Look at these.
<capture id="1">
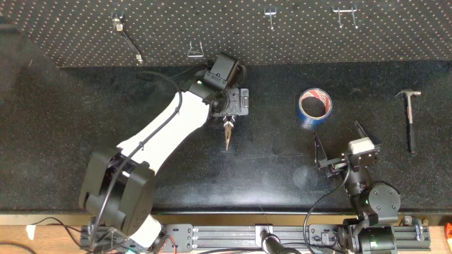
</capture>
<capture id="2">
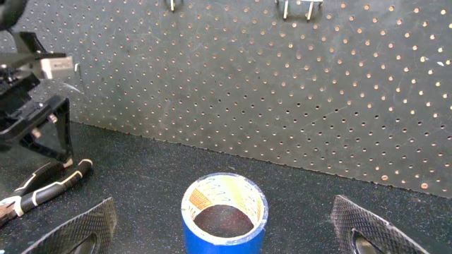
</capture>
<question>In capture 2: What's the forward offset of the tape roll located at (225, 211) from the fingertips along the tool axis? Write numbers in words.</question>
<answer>thirteen centimetres</answer>
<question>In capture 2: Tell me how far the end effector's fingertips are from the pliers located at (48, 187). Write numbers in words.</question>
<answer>twenty-nine centimetres</answer>
